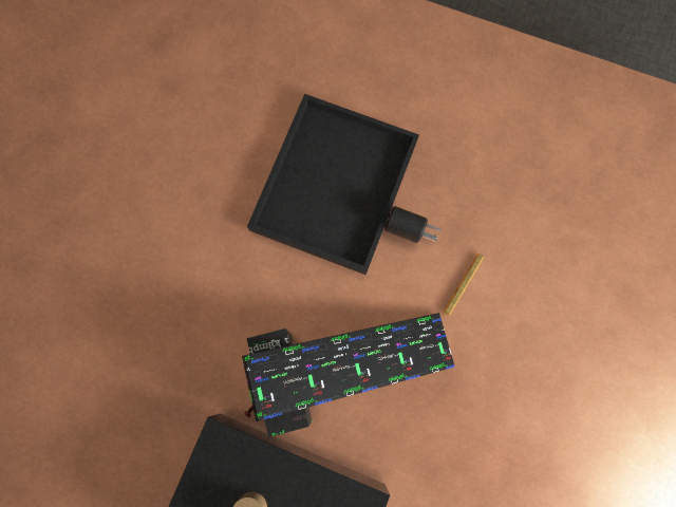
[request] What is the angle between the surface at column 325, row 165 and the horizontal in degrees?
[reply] ~0 degrees
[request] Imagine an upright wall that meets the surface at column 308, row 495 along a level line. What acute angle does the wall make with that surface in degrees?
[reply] ~90 degrees
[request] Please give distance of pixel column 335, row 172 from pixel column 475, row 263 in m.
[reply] ~0.186 m
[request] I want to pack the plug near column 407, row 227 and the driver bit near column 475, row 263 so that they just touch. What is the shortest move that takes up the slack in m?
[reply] ~0.047 m
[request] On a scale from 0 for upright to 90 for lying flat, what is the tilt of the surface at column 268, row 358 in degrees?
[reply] ~65 degrees
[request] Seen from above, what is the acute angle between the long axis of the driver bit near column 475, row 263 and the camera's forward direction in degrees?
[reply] ~32 degrees
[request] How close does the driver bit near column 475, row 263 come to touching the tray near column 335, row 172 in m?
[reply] ~0.091 m
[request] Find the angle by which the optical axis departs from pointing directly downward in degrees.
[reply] ~12 degrees
